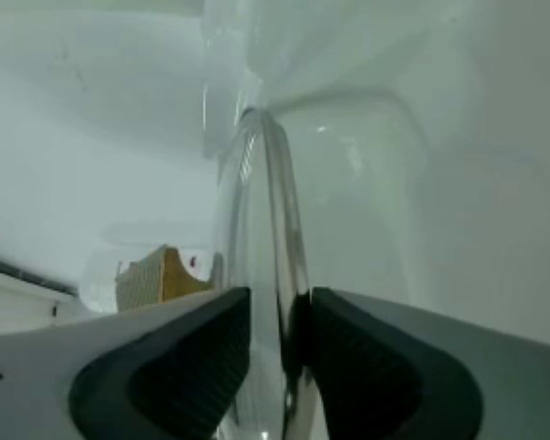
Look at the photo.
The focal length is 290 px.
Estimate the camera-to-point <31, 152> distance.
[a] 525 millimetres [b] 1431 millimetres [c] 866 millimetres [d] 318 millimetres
a
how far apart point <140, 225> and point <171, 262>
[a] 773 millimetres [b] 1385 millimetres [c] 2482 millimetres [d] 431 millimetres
a
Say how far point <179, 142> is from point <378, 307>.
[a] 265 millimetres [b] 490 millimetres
b
